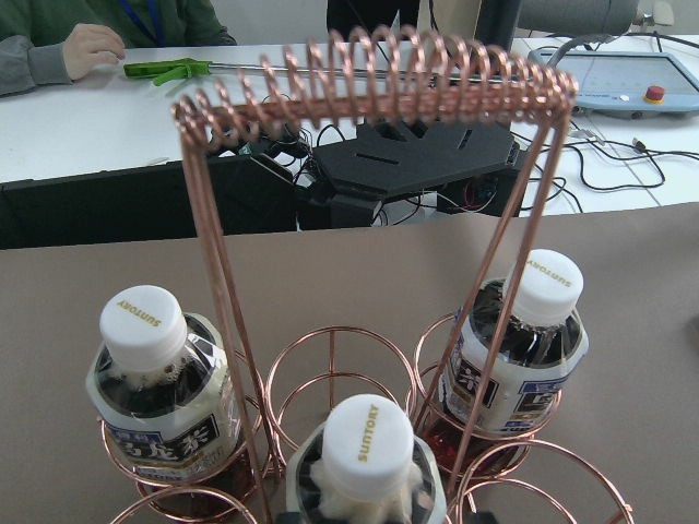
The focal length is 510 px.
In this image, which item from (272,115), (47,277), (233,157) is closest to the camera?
(272,115)

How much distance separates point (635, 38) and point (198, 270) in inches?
44.99

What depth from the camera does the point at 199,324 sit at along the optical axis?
0.238 meters

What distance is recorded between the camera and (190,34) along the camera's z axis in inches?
43.15

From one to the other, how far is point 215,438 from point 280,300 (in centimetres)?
24.0

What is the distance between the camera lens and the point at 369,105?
4.38 inches

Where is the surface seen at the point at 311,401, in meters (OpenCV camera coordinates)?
(-0.031, 0.110, 0.410)

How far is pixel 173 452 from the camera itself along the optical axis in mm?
226

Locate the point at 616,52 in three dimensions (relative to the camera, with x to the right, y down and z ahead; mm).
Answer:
(544, -433, 1034)

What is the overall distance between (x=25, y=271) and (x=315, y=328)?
289mm

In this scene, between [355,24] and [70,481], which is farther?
[355,24]

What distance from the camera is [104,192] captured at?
531 mm

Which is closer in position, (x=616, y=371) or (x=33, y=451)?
(x=33, y=451)

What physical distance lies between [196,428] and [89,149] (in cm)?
72.4

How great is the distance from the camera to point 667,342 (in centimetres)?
46.0

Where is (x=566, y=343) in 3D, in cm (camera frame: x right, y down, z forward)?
(9.9, 3.6, 23.4)

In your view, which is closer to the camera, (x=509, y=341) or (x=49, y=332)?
(x=509, y=341)

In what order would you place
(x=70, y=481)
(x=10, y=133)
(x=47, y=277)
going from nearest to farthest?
(x=70, y=481) < (x=47, y=277) < (x=10, y=133)

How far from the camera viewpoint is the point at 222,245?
0.145 metres

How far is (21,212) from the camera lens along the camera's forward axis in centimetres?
52.2

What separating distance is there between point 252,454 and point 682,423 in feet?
1.230

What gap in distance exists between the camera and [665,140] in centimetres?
87.2

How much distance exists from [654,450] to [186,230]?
0.505m
